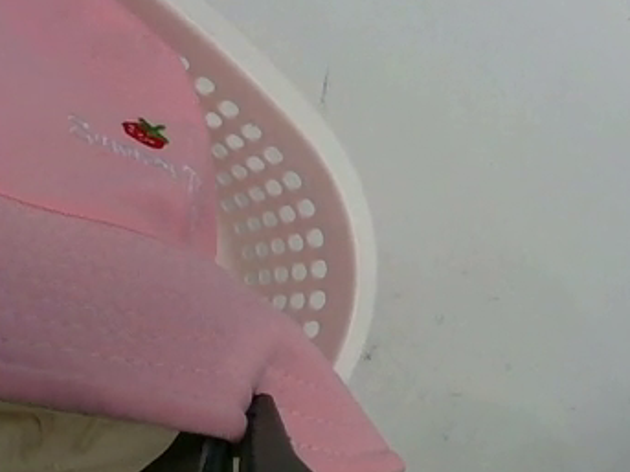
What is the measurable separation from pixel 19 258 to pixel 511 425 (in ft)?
1.043

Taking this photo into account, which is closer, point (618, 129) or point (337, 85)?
point (337, 85)

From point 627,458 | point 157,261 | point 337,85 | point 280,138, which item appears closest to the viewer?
point 157,261

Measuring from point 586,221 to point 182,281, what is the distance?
1.093 feet

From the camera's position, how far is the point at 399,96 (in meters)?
0.384

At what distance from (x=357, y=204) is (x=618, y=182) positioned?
0.257m

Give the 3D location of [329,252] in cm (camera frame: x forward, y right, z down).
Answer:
(27.0, 0.5, 0.7)

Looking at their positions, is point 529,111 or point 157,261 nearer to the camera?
point 157,261

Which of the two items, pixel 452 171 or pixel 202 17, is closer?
pixel 202 17

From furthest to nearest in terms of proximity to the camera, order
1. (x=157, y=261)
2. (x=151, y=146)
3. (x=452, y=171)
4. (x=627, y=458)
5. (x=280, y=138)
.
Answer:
1. (x=627, y=458)
2. (x=452, y=171)
3. (x=280, y=138)
4. (x=151, y=146)
5. (x=157, y=261)

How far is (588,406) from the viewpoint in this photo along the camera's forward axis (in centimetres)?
43.2

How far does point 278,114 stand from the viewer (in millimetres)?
256

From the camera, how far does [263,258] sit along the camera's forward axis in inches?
11.67

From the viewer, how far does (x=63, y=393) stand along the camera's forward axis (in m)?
0.139

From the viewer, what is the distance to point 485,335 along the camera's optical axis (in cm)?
40.0

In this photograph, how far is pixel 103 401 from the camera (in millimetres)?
138

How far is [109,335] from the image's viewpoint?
0.151 metres

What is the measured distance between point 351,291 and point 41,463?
0.449 ft

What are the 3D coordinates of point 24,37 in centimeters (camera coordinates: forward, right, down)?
(22.2, -8.8, -6.0)

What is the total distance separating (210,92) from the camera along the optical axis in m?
0.260

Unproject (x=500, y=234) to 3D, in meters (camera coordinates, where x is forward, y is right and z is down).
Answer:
(0.410, 0.102, 0.000)

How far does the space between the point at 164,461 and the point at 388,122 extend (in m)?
0.300

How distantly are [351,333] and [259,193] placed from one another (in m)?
0.066
